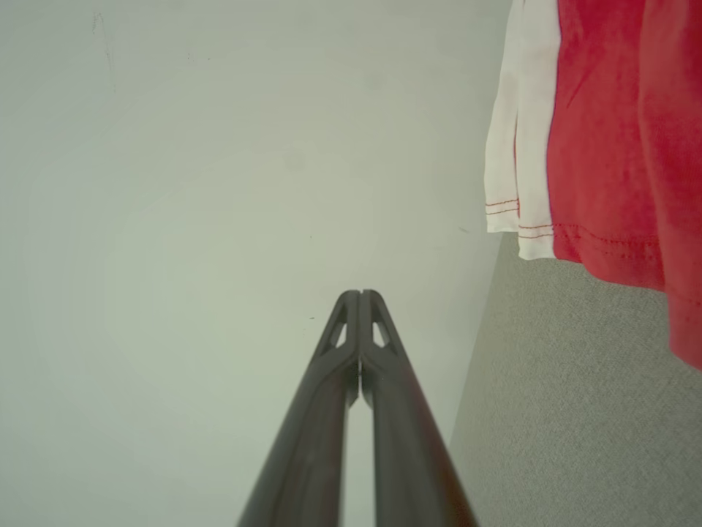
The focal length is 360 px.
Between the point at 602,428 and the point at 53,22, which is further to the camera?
the point at 53,22

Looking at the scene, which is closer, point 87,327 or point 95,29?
point 95,29

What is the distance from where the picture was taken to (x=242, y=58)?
0.44m

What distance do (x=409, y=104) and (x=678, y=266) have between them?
0.41m

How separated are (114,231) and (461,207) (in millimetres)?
528

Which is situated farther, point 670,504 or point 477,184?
point 477,184

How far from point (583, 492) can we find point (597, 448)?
0.04 meters

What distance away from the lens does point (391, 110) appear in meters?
0.46

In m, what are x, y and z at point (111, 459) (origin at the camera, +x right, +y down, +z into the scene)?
(-0.566, 0.463, 0.866)

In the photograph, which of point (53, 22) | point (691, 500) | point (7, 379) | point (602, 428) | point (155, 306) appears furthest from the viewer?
point (7, 379)

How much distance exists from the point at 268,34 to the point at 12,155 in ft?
1.33

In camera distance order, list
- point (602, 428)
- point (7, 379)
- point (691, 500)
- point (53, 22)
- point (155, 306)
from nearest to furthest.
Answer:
point (691, 500), point (602, 428), point (53, 22), point (155, 306), point (7, 379)

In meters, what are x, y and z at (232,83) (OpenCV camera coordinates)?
(-0.149, -0.227, 0.459)

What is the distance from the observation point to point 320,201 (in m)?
0.53

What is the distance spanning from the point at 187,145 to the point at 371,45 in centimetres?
27.8

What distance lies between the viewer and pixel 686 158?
8.5 centimetres

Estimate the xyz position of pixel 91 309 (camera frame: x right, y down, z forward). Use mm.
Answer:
(-452, 81, 645)

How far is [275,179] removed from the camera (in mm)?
516

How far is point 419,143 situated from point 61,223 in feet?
1.80

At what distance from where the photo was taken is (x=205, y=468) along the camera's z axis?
87.1cm

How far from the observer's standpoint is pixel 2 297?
0.63 m

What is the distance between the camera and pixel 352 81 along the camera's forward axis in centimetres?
44.3

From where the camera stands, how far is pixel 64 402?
773 millimetres
